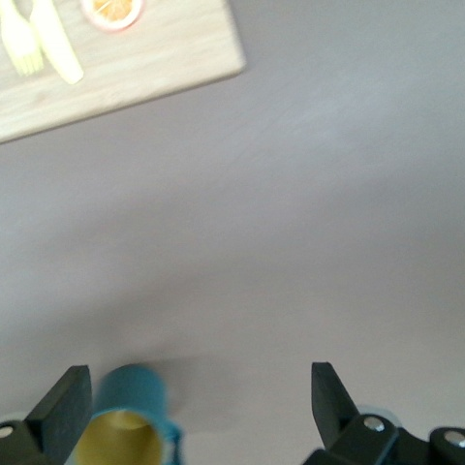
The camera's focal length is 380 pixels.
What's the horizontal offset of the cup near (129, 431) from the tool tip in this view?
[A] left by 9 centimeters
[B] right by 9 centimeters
A
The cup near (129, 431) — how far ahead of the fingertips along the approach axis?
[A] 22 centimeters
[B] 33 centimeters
A
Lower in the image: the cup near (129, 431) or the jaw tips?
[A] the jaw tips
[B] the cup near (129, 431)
B
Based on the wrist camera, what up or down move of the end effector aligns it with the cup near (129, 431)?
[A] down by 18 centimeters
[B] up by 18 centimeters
A
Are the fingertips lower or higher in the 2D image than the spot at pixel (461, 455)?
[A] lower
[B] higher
B
